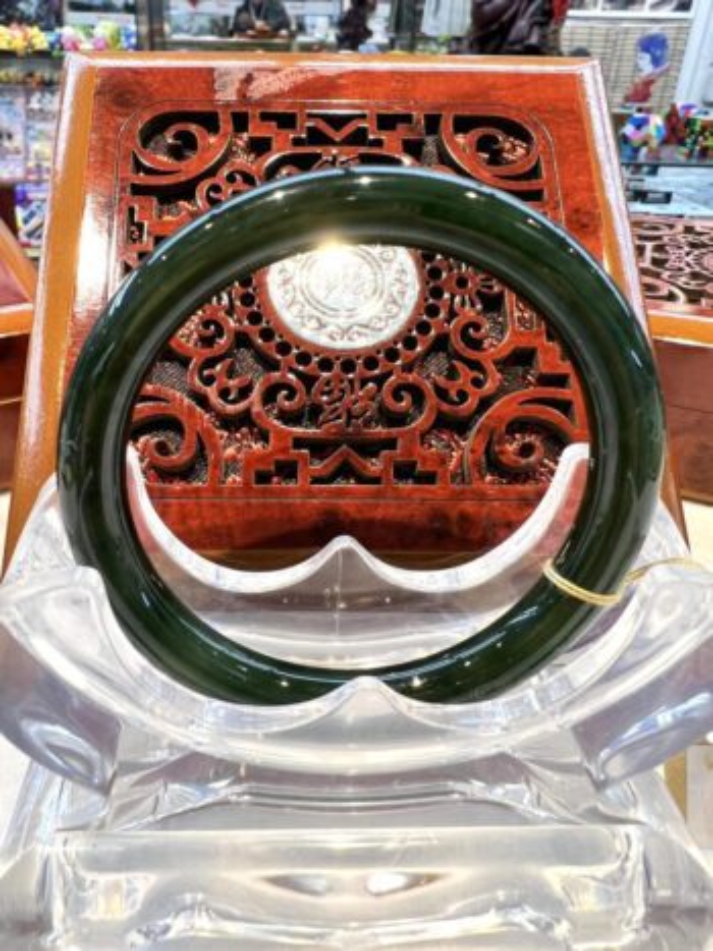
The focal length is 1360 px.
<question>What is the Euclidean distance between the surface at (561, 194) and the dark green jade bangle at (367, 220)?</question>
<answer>8.1 cm</answer>
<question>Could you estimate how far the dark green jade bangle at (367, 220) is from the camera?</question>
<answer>16.7 cm</answer>
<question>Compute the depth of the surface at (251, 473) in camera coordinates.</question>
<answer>22.8 cm</answer>
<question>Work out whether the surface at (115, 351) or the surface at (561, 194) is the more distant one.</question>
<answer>the surface at (561, 194)</answer>
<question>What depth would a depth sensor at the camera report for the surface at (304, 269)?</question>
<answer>23.6 cm</answer>
